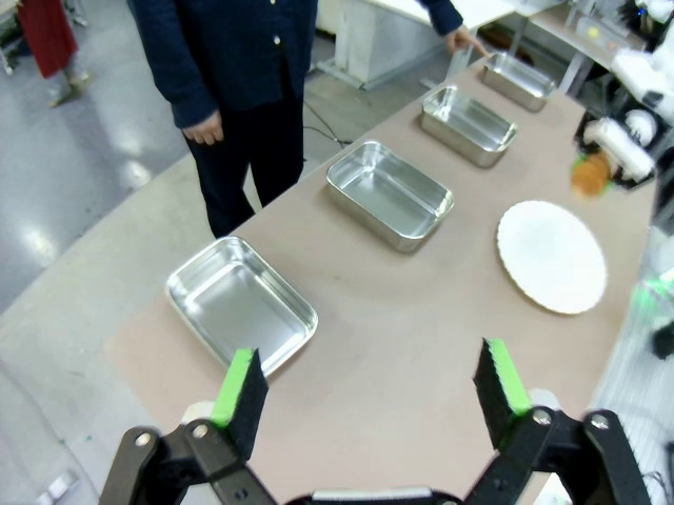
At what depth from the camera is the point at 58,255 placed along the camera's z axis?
150.8cm

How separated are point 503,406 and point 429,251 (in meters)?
0.487

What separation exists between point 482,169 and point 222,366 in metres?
0.571

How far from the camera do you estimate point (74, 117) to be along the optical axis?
79.46 inches

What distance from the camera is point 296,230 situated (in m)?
0.578

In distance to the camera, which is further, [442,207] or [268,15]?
[268,15]

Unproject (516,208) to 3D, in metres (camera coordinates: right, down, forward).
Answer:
(0.317, -0.087, 0.620)

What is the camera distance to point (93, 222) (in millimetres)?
1611

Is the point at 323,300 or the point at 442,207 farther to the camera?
the point at 442,207

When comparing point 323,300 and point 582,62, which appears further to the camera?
point 582,62

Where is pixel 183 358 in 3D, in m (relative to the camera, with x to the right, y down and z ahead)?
(-0.204, 0.133, 0.469)

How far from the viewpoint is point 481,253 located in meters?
0.586

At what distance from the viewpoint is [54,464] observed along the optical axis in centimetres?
104.0

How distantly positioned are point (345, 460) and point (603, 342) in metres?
0.457

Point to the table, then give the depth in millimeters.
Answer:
(421, 317), 523 millimeters

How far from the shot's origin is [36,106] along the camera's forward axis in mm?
2097

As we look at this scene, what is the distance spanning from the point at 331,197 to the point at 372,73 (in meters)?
1.821

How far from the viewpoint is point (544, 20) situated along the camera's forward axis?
1.241 meters
